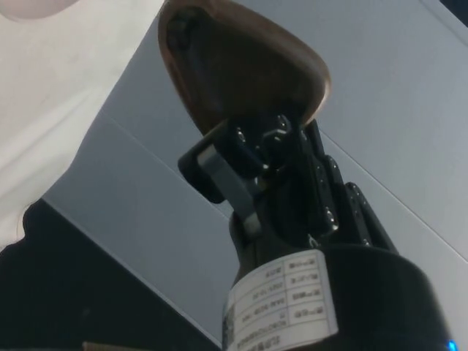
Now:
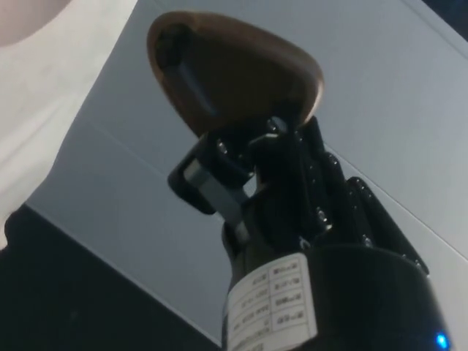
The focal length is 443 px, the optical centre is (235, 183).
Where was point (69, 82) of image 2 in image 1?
[95, 75]
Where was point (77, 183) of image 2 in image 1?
[96, 181]
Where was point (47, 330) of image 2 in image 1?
[59, 326]
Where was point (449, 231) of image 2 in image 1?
out of view
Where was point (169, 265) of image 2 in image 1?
[182, 267]
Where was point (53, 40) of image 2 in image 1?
[82, 29]
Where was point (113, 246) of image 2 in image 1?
[128, 246]
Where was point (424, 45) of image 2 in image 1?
[453, 57]
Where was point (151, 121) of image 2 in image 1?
[172, 121]
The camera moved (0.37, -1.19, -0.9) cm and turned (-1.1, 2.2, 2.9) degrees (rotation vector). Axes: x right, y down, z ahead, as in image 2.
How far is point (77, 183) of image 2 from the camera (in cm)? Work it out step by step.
Match in image 1: (96, 181)
Lens distortion: small
Without the rotation = (96, 181) rotated by (1.1, -2.2, -2.9) degrees = (77, 180)
Parallax in y = 180 − 183 = -3 px, too small to triangulate
Depth ≈ 133.4 cm
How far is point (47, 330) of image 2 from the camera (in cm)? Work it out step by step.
Match in image 1: (59, 326)
Lens distortion: small
Without the rotation = (59, 326) rotated by (1.1, -2.2, -2.9) degrees = (48, 328)
Parallax in y = 328 − 330 = -2 px, too small to triangulate
Depth ≈ 136.5 cm
